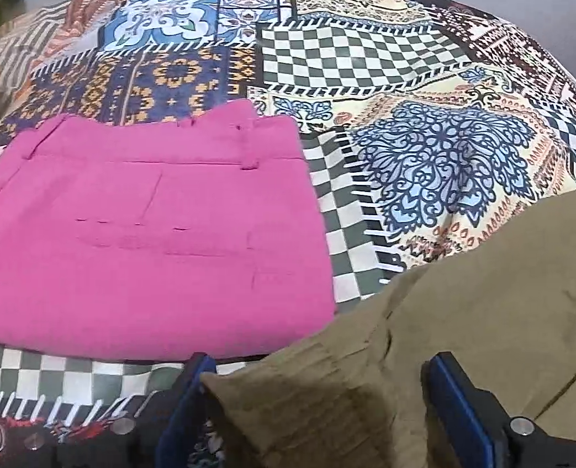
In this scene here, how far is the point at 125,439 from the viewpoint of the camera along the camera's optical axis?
63mm

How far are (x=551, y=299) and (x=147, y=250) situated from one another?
18.6 cm

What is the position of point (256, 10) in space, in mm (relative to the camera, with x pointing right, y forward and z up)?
(-40, 307, 240)

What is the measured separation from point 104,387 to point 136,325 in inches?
1.24

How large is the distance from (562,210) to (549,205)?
0.42 inches

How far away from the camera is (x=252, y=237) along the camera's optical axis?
157mm

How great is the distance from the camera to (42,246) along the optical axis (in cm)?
13.7

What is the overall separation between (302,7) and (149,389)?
373 millimetres

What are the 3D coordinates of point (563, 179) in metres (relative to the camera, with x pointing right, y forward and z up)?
(0.165, 0.155, 0.039)

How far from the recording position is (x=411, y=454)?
0.08m

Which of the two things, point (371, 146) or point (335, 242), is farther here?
point (371, 146)

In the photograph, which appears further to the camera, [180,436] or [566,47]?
[566,47]

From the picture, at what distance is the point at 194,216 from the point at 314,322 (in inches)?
3.03

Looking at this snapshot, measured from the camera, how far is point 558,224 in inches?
5.41

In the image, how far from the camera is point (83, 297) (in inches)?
5.03

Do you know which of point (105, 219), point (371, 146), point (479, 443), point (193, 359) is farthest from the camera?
point (371, 146)

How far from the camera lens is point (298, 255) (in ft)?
0.50

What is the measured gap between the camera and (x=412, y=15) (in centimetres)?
32.8

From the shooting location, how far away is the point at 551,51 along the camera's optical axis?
1213 mm

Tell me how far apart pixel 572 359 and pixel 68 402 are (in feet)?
0.72

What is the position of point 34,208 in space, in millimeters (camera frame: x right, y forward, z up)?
(-139, 147, 18)

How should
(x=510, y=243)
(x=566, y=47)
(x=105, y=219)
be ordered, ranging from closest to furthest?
(x=510, y=243) → (x=105, y=219) → (x=566, y=47)
